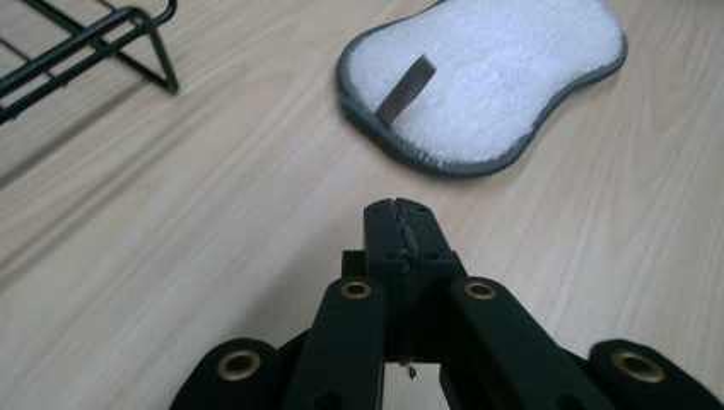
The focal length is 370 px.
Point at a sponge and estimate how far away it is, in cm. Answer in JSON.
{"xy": [511, 53], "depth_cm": 18.2}
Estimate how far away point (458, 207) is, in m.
0.160
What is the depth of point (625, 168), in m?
0.181
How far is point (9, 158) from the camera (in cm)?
14.6
